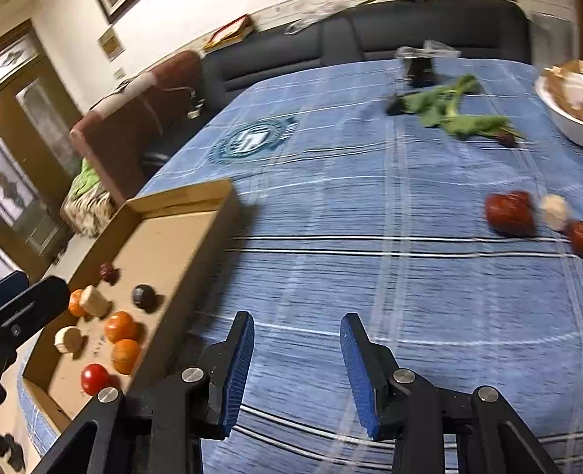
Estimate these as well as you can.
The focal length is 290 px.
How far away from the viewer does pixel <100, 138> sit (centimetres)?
roughly 120.9 cm
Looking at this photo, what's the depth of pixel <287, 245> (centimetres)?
roughly 26.3 cm
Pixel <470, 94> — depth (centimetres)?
roughly 34.8 cm
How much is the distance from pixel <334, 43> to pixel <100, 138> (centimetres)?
roughly 125.2 cm
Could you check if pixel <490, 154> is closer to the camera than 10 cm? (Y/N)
N
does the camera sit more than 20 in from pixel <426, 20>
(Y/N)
Y
